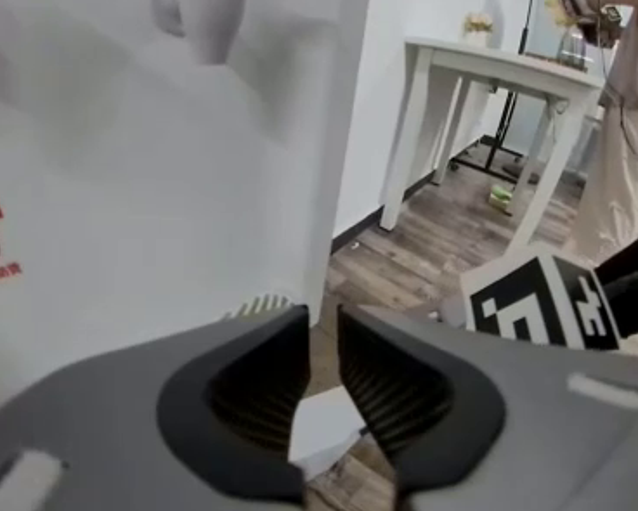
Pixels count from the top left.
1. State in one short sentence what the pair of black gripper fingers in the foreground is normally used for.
They are used for grasping and holding objects.
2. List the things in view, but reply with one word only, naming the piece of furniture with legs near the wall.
Table
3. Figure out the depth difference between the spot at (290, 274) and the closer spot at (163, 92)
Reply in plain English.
With the spot at (163, 92) set to zero depth, the spot at (290, 274) sits at 5.0 inches.
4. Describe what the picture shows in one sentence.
A gripper with black ribbed fingers is seen up close in a room with a wood-look floor, a white table by the wall, a large white surface on the left and a black-and-white marker block on the right.
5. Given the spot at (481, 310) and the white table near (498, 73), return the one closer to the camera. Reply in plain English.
Checking the spot at (481, 310) against the white table near (498, 73), the one with less depth is the spot at (481, 310).
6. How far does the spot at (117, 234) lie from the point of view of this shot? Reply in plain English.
Measured from the camera, the spot at (117, 234) is 4.4 inches away.
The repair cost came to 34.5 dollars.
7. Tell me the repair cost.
34.5 dollars
